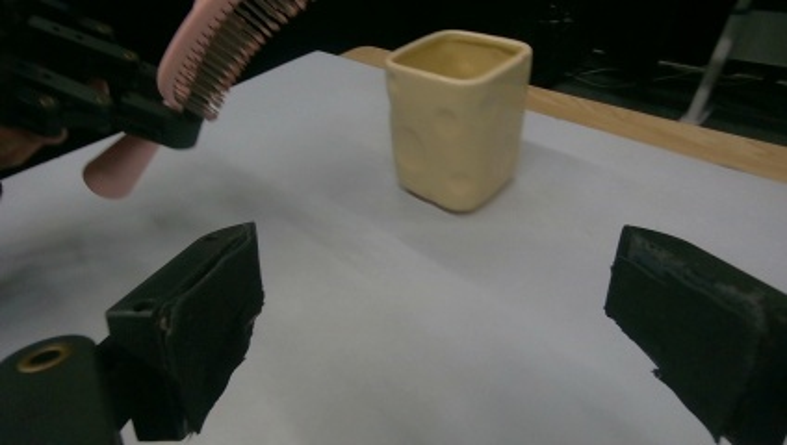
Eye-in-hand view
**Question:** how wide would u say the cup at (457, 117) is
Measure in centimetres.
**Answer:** Around 9.9 cm

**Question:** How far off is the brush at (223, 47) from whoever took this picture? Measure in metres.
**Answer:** Around 0.185 m

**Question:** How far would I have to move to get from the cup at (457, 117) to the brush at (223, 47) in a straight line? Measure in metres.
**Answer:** Around 0.140 m

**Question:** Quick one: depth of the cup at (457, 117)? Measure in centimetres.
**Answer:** Around 25.8 cm

